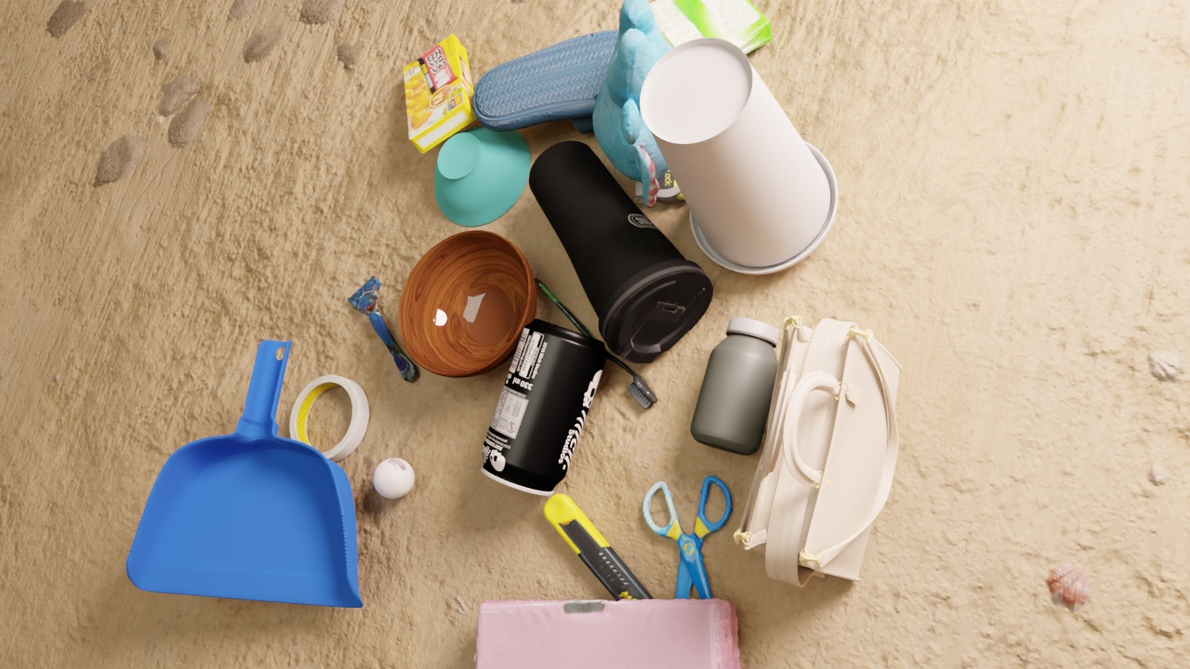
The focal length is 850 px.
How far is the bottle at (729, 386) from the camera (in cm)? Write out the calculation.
Edge pixels: (756, 320), (721, 449)
Physical size across the line of sight ≈ 11.3 cm
Size in pixels = √((756 − 721)² + (449 − 320)²) = 134 px
Distance = focal length × physical size ÷ size in pixels = 850 × 11.3 ÷ 134 = 71.7 cm
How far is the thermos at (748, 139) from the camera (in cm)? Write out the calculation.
Edge pixels: (688, 41), (791, 261)
Physical size across the line of sight ≈ 19.5 cm
Size in pixels = √((791 − 688)² + (261 − 41)²) = 243 px
Distance = focal length × physical size ÷ size in pixels = 850 × 19.5 ÷ 243 = 68.2 cm
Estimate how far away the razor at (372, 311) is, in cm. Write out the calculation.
Edge pixels: (357, 289), (419, 377)
Physical size across the line of sight ≈ 11.6 cm
Size in pixels = √((419 − 357)² + (377 − 289)²) = 108 px
Distance = focal length × physical size ÷ size in pixels = 850 × 11.6 ÷ 108 = 91.3 cm
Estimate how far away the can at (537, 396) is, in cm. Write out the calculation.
Edge pixels: (569, 329), (513, 488)
Physical size across the line of sight ≈ 15.3 cm
Size in pixels = √((569 − 513)² + (488 − 329)²) = 169 px
Distance = focal length × physical size ÷ size in pixels = 850 × 15.3 ÷ 169 = 77.0 cm
